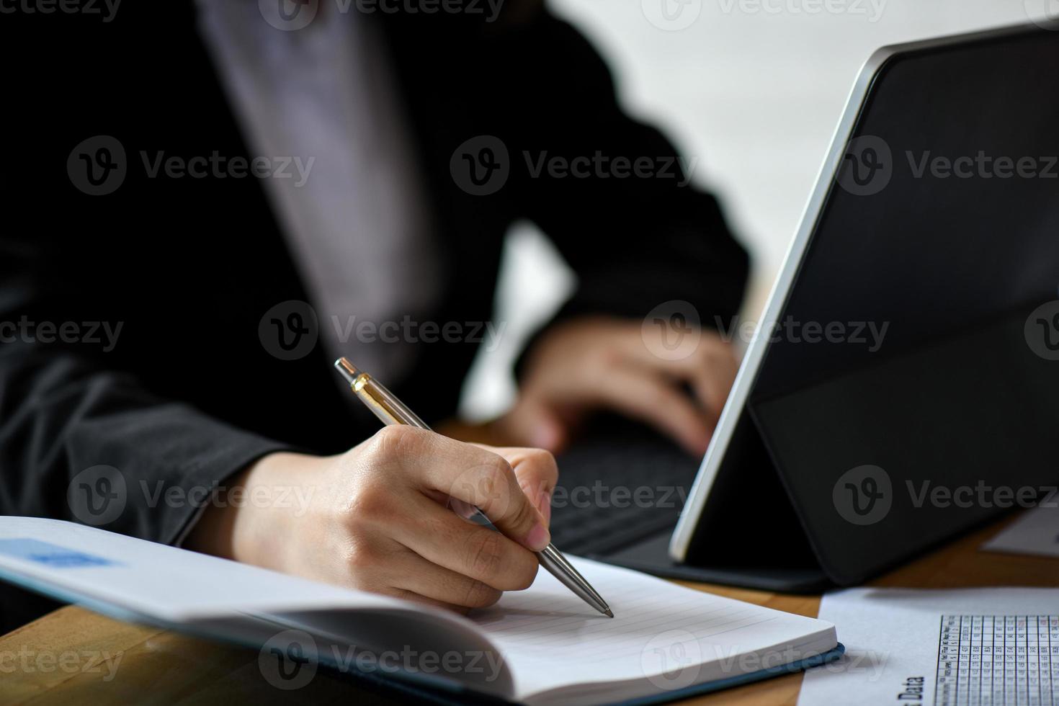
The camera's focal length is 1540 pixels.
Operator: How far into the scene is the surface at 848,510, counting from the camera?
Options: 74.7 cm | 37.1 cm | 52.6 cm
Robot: 52.6 cm
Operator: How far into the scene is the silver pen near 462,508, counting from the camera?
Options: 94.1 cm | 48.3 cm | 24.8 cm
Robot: 48.3 cm
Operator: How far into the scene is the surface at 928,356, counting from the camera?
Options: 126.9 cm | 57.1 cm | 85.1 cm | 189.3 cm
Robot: 57.1 cm
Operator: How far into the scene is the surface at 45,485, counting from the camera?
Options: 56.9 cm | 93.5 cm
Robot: 56.9 cm
